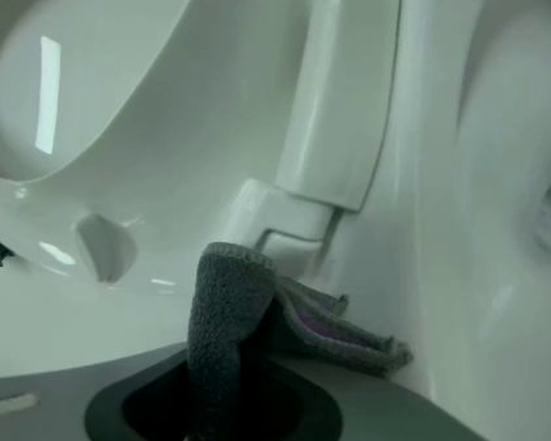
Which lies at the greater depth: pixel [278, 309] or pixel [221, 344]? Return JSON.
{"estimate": "pixel [278, 309]"}

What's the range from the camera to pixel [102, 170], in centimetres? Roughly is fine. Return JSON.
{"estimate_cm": 8}

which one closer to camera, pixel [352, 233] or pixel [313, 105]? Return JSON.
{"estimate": "pixel [313, 105]"}

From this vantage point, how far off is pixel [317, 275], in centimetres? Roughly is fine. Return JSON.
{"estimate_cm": 12}

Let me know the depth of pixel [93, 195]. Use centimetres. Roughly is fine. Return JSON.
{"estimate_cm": 9}

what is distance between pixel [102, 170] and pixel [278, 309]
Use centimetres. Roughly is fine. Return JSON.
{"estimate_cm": 12}

